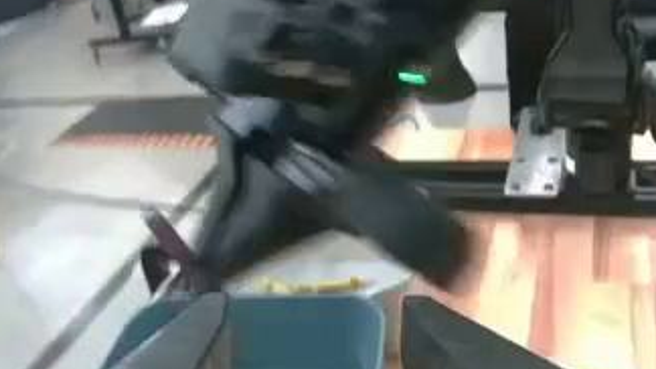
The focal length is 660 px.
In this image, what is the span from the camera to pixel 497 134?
803mm

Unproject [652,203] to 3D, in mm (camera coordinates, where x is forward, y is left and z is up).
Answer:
(627, -293, -18)

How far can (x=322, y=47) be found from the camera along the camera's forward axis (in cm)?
24.2

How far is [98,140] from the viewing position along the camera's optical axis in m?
3.236

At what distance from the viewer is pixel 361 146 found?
0.276 m

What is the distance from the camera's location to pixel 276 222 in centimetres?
28.8

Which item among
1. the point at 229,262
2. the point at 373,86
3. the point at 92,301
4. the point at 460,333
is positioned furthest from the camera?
the point at 92,301

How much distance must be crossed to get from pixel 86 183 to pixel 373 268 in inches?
98.45

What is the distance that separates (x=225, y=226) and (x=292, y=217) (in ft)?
0.113

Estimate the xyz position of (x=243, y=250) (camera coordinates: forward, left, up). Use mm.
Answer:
(293, 39, -30)

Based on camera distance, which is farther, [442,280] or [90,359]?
[90,359]

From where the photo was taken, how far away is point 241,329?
1.702ft

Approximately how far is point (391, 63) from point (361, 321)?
0.260m

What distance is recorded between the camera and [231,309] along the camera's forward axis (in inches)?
20.06

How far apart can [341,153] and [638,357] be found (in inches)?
13.50

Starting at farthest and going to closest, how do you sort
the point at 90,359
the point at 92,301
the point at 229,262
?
the point at 92,301 → the point at 90,359 → the point at 229,262

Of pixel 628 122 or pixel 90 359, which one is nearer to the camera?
pixel 628 122

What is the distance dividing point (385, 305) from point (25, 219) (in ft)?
8.399

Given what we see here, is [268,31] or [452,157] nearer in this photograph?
[268,31]

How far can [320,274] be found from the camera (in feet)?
2.088

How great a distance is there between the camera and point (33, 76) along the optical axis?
4.345 metres

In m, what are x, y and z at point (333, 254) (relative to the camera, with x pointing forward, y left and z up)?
(0.651, -0.003, -0.069)

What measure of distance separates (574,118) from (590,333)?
0.193 meters
